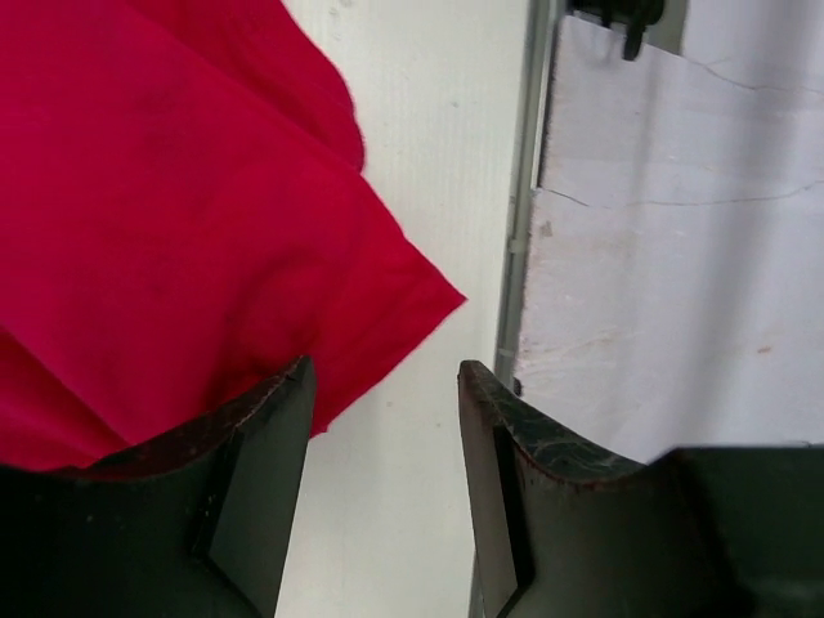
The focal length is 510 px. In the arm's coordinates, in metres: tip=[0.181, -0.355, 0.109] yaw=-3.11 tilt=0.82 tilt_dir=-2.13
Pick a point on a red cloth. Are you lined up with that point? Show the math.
Red cloth: at (198, 238)
Where the gripper would land, going straight down: (310, 325)
Offset right in the picture: about -0.042 m
Offset up in the picture: about 0.037 m
Picture right, in the arm's axes = (cos(yaw), sin(yaw)) = (cos(-3.11), sin(-3.11)) = (-1.000, -0.032)
Picture up, in the arm's axes = (-sin(yaw), cos(yaw)) = (0.032, -1.000)
Move = offset right * picture right + offset up * picture up = -0.042 * (-1.000, -0.032) + 0.037 * (0.032, -1.000) = (0.043, -0.036) m
Goal = tip + move = (0.181, -0.355) + (0.043, -0.036) = (0.224, -0.391) m
Length of the move = sqrt(0.043^2 + (-0.036)^2) = 0.056 m
Lined up (within 0.02 m)? 0.056 >= 0.02, so no
